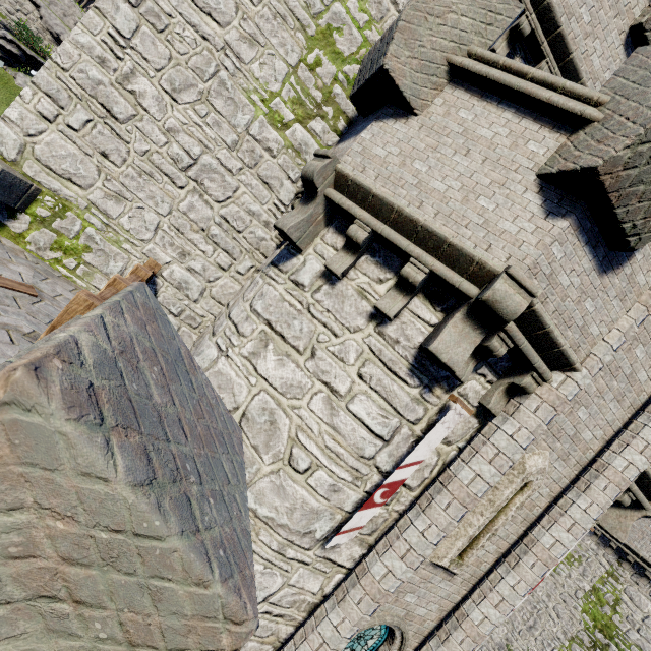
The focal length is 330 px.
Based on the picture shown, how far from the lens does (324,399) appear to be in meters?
4.83

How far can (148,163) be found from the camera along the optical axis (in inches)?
228

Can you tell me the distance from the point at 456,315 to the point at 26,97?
292 inches

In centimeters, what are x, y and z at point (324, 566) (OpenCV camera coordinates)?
(-1, 383, 518)

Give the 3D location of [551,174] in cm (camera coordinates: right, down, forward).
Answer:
(277, -185, 399)

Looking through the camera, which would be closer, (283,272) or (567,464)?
(283,272)

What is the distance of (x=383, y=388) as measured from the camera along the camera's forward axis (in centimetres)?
468

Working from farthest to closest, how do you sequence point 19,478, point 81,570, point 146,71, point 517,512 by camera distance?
1. point 517,512
2. point 146,71
3. point 81,570
4. point 19,478

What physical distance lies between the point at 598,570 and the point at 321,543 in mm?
28392

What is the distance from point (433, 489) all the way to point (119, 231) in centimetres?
698

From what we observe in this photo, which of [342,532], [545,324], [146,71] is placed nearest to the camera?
[545,324]

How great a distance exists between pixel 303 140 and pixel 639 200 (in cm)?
531

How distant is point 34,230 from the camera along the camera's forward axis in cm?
560

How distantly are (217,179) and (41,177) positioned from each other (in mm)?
2801

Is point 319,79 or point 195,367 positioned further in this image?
point 319,79

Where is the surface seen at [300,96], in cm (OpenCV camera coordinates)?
(-47, -435, 617)

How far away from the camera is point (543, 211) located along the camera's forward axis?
160 inches

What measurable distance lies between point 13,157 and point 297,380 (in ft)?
19.1

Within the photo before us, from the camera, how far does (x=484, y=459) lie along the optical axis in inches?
191

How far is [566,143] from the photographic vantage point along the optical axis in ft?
13.5

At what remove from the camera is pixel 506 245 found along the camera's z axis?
4.11 metres

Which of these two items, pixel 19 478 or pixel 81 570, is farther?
pixel 81 570

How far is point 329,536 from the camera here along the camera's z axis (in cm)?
502
